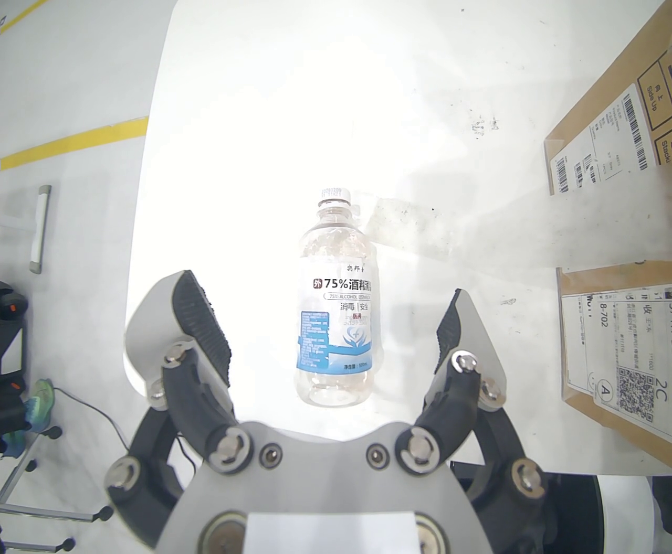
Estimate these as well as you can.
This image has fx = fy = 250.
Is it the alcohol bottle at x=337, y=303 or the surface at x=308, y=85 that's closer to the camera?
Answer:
the alcohol bottle at x=337, y=303
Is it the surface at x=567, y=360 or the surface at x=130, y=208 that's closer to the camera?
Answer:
the surface at x=567, y=360
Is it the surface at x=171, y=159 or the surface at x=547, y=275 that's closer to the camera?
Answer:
the surface at x=547, y=275
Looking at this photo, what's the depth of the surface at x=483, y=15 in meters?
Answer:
roughly 0.233 m
